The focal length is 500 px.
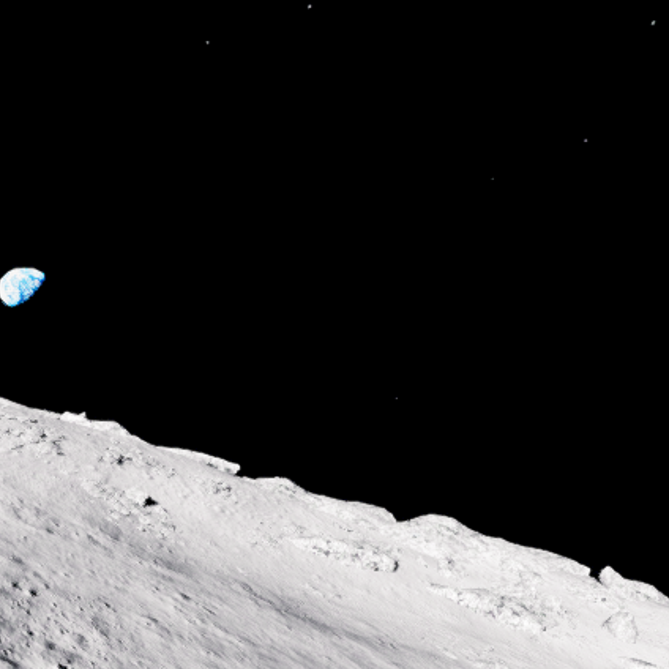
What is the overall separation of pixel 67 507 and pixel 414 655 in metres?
31.0

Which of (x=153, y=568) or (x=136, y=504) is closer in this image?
(x=153, y=568)

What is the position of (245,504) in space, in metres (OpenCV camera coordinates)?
(-11.07, 21.33, 59.07)

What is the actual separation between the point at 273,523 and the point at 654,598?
4776 cm

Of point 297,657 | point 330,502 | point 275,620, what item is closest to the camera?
point 297,657

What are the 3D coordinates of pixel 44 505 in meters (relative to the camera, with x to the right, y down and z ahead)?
(-24.00, 14.34, 37.85)

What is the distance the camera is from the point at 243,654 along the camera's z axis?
2373cm

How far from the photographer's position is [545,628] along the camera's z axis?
1980 inches

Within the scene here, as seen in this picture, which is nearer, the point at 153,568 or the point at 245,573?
the point at 153,568

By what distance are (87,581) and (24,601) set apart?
538 centimetres

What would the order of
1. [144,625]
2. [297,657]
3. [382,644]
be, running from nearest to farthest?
[144,625], [297,657], [382,644]

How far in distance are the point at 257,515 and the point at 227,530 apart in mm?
7329

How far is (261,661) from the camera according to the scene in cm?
2352

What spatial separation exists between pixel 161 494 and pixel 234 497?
10.4 m

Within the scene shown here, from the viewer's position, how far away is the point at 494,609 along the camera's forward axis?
51.0 m

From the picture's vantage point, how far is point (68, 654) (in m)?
17.9

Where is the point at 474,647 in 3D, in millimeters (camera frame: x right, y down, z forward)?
(12327, 28099, 42895)

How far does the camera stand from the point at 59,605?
2158cm

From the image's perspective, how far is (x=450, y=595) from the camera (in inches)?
2066

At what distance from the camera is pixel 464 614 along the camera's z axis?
4970cm

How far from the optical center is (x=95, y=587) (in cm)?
2521

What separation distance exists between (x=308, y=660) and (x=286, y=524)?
106 feet

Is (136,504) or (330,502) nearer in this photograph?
(136,504)
